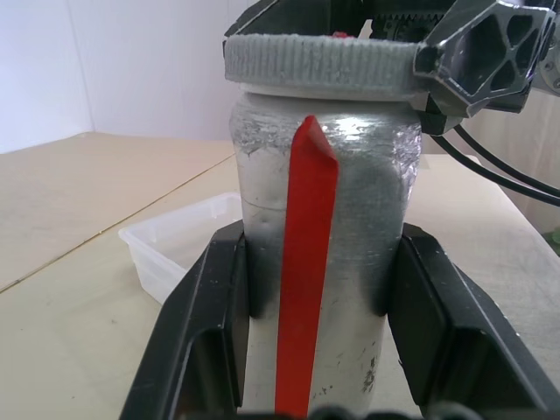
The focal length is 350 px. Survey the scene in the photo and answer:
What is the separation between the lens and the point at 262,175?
7.2 centimetres

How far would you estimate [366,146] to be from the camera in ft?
0.215

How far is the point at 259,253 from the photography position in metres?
0.079

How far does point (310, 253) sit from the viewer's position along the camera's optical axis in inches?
2.76

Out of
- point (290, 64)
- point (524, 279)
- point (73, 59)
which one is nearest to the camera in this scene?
point (290, 64)

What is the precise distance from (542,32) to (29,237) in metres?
0.373

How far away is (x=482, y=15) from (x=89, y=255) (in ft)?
0.987

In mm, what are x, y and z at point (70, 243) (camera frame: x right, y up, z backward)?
(-182, -28, -297)

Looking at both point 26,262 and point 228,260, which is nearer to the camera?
point 228,260

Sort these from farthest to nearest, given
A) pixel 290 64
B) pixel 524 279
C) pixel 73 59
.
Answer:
1. pixel 73 59
2. pixel 524 279
3. pixel 290 64

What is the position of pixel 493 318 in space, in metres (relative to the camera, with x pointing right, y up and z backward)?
(0.040, -0.020, -0.063)

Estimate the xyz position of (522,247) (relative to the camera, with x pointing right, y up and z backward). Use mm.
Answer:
(214, -31, -295)

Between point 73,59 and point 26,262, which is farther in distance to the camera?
point 73,59

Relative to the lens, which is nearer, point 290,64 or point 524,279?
point 290,64

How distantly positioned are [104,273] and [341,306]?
0.755 ft

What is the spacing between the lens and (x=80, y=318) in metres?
0.208

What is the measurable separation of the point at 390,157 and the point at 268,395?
7.0 centimetres

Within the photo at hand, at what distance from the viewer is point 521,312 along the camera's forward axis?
215 mm

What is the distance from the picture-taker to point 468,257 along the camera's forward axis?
0.920 feet

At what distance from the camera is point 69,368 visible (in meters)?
0.172

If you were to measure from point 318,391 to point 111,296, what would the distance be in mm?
188

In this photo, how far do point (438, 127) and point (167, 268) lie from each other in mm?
157

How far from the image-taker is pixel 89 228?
1.068 feet
